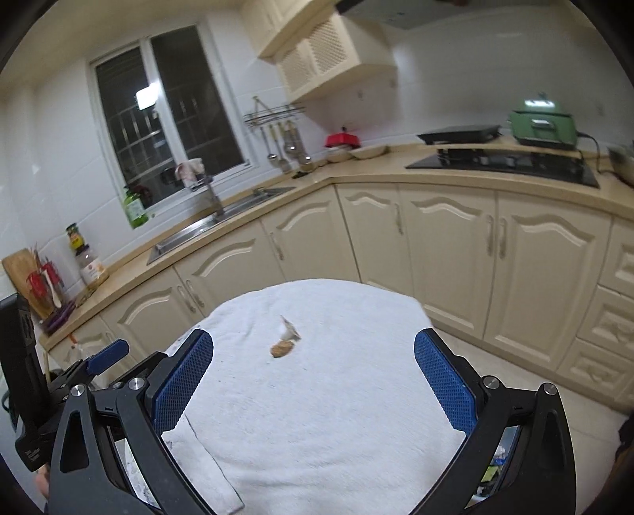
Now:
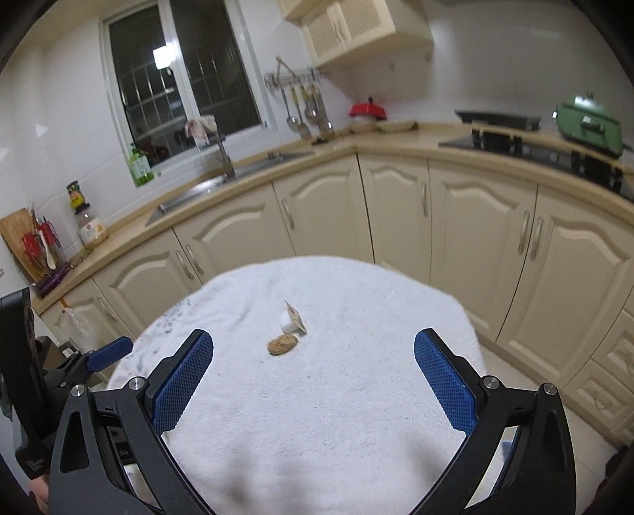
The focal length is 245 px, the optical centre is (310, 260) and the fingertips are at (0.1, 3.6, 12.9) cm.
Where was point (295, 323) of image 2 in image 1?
[290, 331]
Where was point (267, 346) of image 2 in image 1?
[270, 350]
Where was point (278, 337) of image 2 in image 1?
[278, 343]
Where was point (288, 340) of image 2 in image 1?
[286, 344]
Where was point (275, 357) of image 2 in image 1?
[277, 359]
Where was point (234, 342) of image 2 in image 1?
[243, 352]
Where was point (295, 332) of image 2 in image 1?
[291, 339]
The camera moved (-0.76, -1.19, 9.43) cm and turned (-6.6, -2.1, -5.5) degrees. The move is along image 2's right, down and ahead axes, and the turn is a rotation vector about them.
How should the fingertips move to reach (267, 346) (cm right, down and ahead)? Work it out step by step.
Match in image 1: (270, 350)
Lens distortion: too large to triangulate
Depth ≈ 28.9 cm
Right of the camera ≈ -5.4 cm
Down from the camera ≈ 10.7 cm
From the fingertips = (right, down, depth) - fingertips = (-5.4, 10.7, 28.9) - (0.1, 3.6, 12.9) = (-5.5, 7.1, 16.0) cm
If I closed now, would that point be between the fingertips? no
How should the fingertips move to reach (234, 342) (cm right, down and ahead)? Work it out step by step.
Match in image 1: (243, 352)
Lens distortion: too large to triangulate
Depth ≈ 31.5 cm
Right of the camera ≈ -10.6 cm
Down from the camera ≈ 11.5 cm
From the fingertips = (right, down, depth) - fingertips = (-10.6, 11.5, 31.5) - (0.1, 3.6, 12.9) = (-10.7, 7.9, 18.6) cm
If I closed now, would that point be between the fingertips? no
